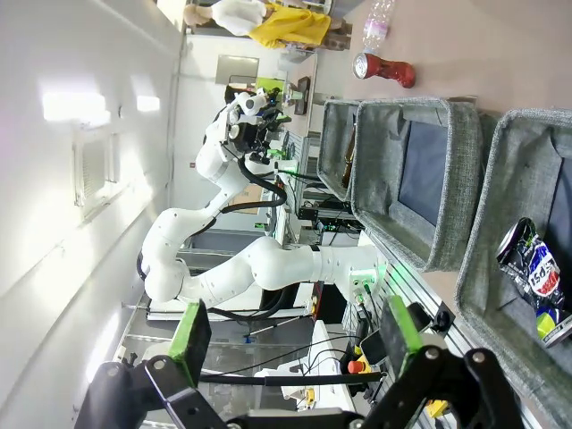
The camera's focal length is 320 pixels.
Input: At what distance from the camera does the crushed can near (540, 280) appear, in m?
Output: I'd estimate 0.230 m.
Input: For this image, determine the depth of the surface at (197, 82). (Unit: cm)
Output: 538.9 cm from the camera.
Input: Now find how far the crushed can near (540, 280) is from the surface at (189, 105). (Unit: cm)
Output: They're about 598.2 cm apart.
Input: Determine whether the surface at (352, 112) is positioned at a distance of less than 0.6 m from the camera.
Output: no
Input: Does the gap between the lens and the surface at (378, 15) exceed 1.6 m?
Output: no
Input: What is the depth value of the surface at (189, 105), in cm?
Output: I'd estimate 543.4 cm.
